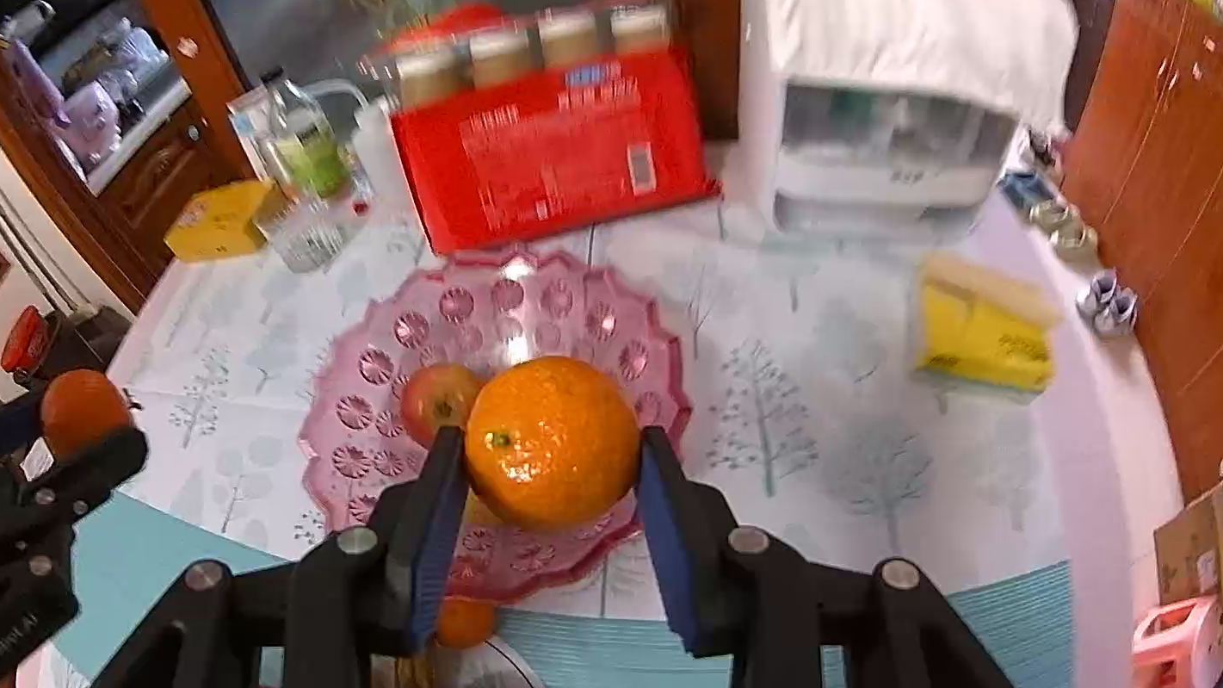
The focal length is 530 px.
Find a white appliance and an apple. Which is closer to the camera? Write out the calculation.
White appliance: pixel (899, 49), depth ≈ 27.2 cm
Apple: pixel (441, 392), depth ≈ 36.3 cm
Comparison: 27.2 < 36.3
Answer: white appliance
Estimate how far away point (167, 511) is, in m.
0.391
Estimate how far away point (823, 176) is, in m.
0.378
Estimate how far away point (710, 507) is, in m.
0.087
